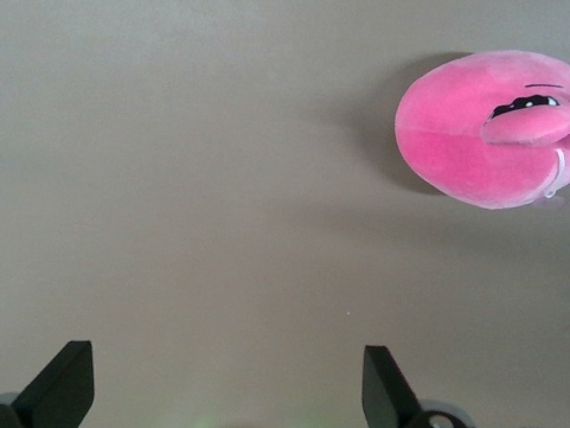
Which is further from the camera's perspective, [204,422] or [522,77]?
[204,422]

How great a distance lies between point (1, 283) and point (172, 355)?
0.867ft

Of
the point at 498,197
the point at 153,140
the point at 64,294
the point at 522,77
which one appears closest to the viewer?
the point at 522,77

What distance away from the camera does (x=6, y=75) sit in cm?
53.8

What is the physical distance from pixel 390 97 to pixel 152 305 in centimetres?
41.0

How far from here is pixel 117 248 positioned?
60.2 centimetres

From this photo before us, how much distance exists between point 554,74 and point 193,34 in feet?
1.195

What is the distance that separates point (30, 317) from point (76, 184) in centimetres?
22.3

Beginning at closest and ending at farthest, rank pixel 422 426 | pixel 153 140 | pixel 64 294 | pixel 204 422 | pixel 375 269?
pixel 422 426 → pixel 153 140 → pixel 375 269 → pixel 64 294 → pixel 204 422

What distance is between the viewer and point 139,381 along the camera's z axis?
2.189ft

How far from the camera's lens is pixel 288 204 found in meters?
0.570

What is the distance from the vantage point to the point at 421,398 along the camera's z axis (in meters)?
0.643

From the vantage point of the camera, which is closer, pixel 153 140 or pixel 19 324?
pixel 153 140

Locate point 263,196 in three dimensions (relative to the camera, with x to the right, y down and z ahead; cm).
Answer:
(-2.7, -2.2, 56.9)

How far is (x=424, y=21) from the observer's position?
0.498m

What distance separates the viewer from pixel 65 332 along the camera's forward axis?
65.0 centimetres

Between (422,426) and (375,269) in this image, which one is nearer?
(422,426)

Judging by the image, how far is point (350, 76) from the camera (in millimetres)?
520

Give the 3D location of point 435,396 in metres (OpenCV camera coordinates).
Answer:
(0.203, 0.248, 0.641)

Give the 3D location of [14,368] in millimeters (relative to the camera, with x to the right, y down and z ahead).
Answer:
(-411, 235, 676)

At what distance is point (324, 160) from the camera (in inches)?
21.71

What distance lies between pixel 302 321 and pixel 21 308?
0.404 meters

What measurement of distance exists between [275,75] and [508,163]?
0.263 m
